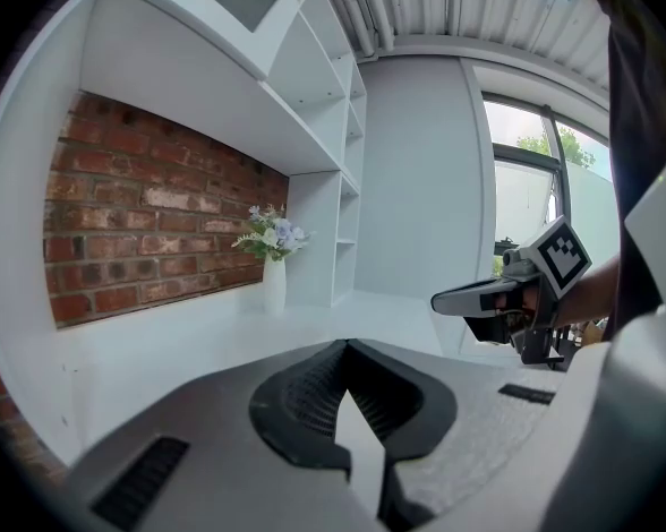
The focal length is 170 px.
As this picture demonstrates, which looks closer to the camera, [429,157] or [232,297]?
[232,297]

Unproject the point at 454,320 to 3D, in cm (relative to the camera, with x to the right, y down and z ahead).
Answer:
(82.9, 38.9, 99.5)

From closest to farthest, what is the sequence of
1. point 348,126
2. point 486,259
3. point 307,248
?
point 307,248, point 348,126, point 486,259

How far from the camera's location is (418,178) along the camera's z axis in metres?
0.977

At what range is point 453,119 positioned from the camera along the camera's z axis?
816 millimetres

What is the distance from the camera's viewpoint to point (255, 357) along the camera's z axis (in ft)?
1.084

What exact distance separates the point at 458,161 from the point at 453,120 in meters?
0.347

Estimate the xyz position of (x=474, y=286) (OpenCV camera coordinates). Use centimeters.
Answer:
(19.6, 3.2, 19.7)

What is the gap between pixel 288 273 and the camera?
0.696 m

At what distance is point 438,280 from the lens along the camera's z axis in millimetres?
1006

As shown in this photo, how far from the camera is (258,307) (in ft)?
1.899

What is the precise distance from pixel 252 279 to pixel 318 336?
0.388 metres

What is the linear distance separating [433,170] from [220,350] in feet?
4.503

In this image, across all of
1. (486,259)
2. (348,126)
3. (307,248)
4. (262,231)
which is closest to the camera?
(262,231)

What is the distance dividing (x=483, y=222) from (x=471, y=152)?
501 millimetres

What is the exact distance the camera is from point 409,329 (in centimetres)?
49.0

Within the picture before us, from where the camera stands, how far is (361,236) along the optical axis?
1159mm

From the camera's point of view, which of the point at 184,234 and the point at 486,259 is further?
the point at 486,259

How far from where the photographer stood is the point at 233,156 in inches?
18.95

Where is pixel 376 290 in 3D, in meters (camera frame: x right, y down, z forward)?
(0.302, 0.172, 1.164)

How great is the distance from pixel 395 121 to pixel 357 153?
587mm

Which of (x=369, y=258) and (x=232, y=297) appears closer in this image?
(x=232, y=297)

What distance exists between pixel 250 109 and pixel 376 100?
134.3 centimetres
